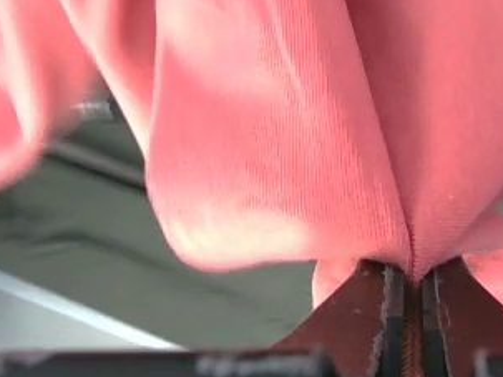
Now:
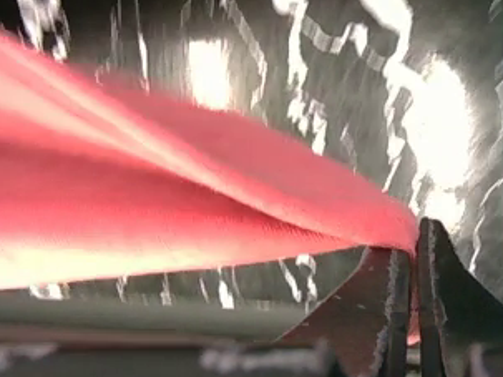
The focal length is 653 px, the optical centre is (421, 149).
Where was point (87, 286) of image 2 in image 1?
hidden
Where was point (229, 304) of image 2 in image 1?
hidden
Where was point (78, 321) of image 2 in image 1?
hidden
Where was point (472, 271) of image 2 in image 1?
out of view
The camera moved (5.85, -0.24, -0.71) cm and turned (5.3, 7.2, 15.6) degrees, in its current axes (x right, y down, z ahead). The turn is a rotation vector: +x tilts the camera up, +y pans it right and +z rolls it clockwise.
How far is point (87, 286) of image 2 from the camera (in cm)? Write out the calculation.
Same point in image 1: hidden, so can't triangulate
Depth: about 37.2 cm
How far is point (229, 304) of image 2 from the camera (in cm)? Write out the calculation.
Same point in image 1: hidden, so can't triangulate
Depth: about 37.3 cm
